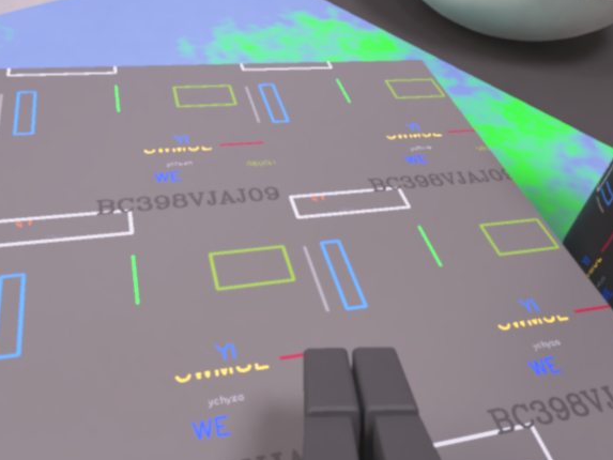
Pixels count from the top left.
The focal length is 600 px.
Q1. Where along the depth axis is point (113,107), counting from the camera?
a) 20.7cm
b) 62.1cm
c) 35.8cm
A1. a

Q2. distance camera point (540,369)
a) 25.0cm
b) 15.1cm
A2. b

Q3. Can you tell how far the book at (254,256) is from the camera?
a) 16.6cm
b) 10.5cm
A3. a

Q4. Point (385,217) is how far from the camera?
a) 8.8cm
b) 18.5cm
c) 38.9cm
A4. b

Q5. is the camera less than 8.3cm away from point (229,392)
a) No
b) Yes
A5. a

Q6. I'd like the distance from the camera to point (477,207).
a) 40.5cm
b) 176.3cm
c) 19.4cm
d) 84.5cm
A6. c

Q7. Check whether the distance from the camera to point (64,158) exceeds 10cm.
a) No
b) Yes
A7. b

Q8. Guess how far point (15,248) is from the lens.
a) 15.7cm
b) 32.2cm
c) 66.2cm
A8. a

